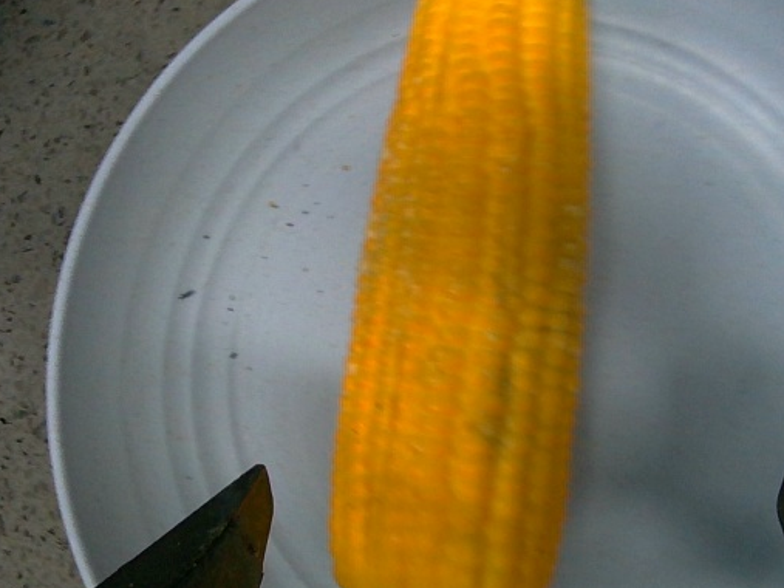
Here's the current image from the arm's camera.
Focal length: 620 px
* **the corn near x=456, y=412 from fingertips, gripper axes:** 0.9 cm left; 0.0 cm up; 1.9 cm forward.
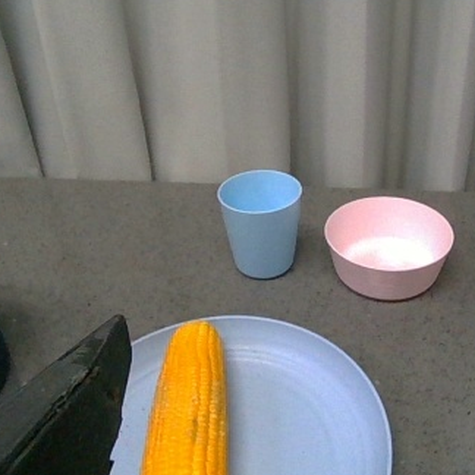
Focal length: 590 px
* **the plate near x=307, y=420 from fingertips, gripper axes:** 1.1 cm left; 27.3 cm down; 20.4 cm forward.
